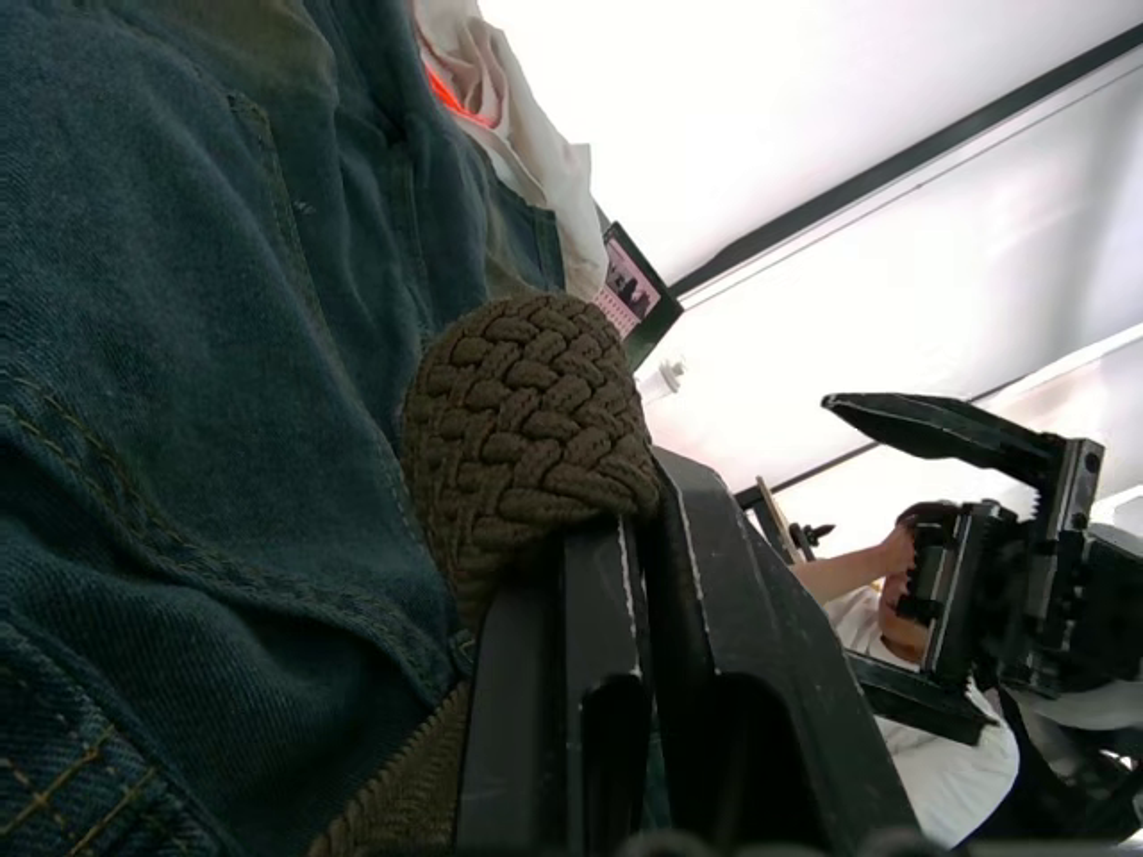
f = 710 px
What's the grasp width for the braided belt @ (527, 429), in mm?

about 30mm

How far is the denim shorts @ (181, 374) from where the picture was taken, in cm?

about 14.5cm

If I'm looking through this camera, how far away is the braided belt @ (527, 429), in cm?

about 7.6cm

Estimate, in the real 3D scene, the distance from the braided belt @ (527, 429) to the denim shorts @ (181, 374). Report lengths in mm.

about 102mm

